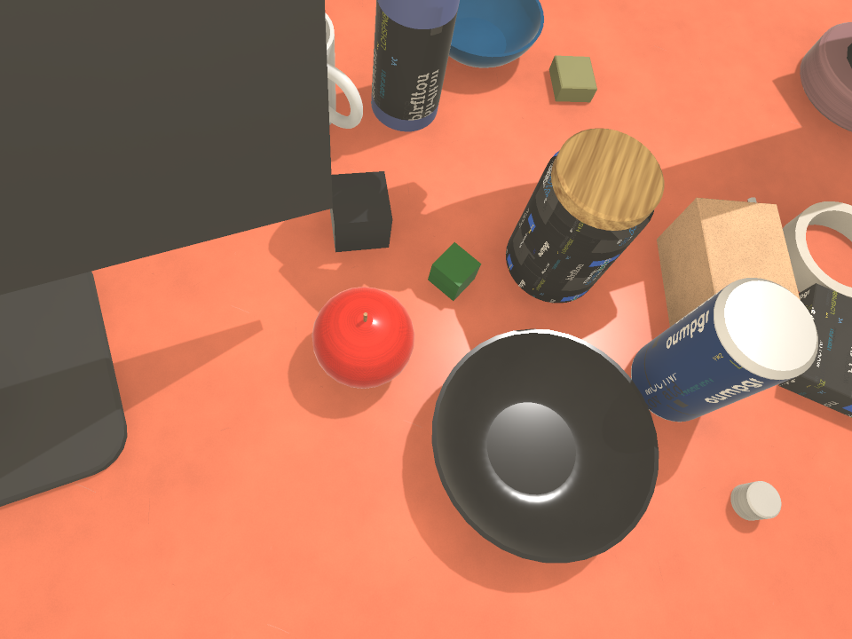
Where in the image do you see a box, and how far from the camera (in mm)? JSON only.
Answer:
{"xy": [721, 251], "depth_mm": 440}

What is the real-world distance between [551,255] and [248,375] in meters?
0.233

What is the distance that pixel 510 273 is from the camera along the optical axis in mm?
479

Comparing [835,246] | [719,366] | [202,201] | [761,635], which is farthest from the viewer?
[835,246]

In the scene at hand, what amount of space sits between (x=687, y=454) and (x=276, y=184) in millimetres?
351

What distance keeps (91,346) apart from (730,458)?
47.2 centimetres

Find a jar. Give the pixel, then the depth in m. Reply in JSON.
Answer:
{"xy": [583, 214], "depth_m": 0.370}

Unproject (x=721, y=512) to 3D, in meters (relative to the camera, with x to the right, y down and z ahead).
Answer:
(0.216, 0.141, 0.433)

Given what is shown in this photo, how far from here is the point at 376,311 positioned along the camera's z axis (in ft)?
1.278

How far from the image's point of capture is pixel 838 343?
0.468 metres

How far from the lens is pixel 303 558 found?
38.8 centimetres

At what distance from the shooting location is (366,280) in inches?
18.43

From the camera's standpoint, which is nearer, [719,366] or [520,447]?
[719,366]

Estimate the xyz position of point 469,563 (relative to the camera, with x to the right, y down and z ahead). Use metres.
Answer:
(0.029, 0.163, 0.399)

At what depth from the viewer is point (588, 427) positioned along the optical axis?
1.436 feet

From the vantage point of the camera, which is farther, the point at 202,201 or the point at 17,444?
the point at 17,444

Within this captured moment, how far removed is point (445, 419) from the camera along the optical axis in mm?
406

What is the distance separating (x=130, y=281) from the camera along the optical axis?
44.4 cm

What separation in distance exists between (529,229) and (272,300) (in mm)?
198
